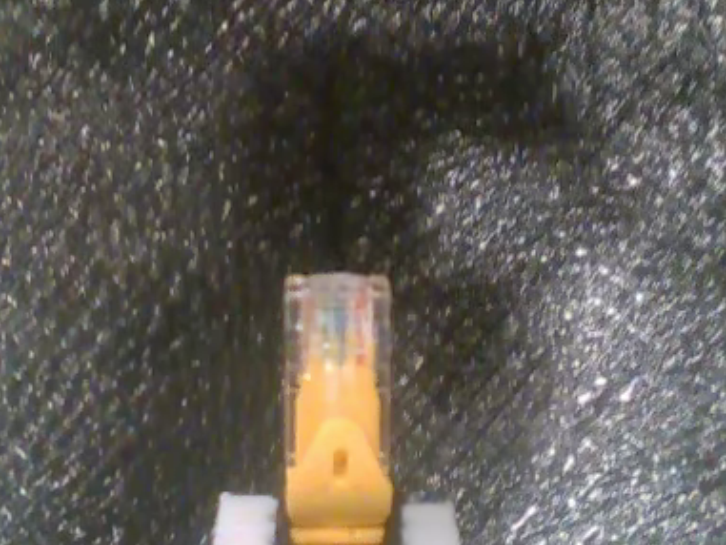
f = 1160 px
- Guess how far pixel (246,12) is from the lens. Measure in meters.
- 0.381 meters.
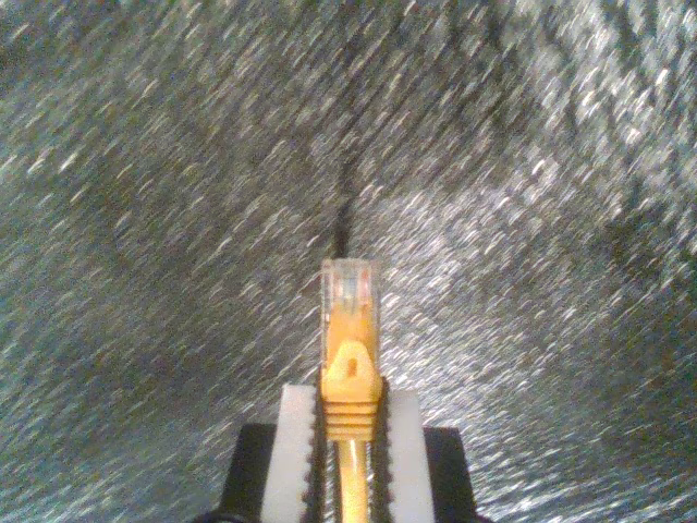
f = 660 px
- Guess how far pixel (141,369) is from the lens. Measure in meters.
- 0.294 meters.
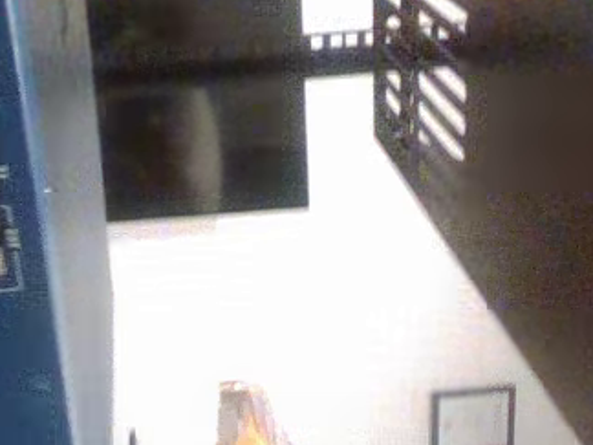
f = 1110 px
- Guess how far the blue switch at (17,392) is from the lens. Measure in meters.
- 0.237 meters.
